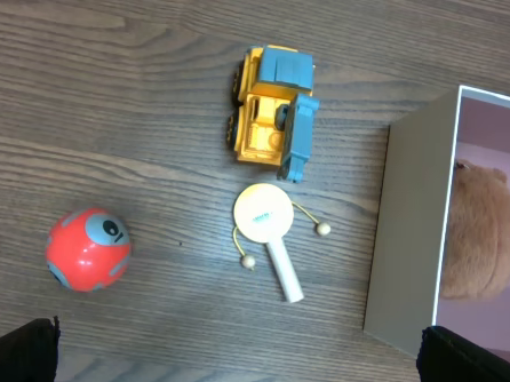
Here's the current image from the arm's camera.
how far is the brown plush at [484, 241] off the gripper centerline, left or right? Answer: right by 6.7 in
Is the red ball at [87, 246] within a radius of 9 in around the gripper fingertips? True or false? Answer: true
Align with the yellow toy truck at [273, 118]: left or right? Answer: right
